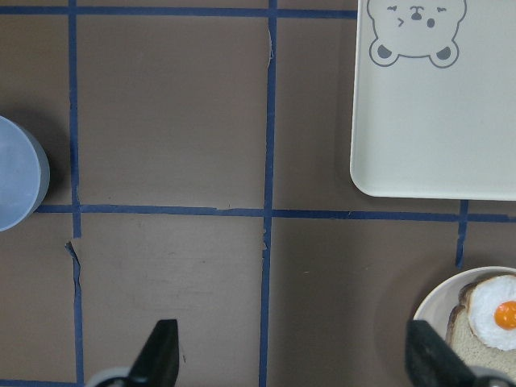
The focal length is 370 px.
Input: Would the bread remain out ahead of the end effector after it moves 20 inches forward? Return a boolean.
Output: False
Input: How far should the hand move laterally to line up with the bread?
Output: 10.2 inches right
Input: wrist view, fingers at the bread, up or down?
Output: Down
